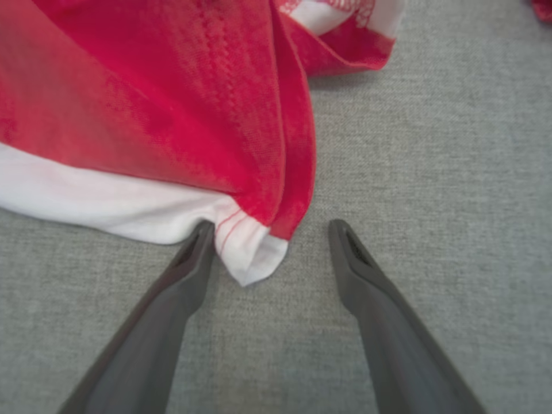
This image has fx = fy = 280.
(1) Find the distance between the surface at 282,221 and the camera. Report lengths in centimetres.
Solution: about 9 cm
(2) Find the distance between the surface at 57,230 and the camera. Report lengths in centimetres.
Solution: about 10 cm
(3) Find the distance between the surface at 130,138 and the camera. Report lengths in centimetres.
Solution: about 9 cm
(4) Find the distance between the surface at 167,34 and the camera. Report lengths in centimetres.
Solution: about 7 cm
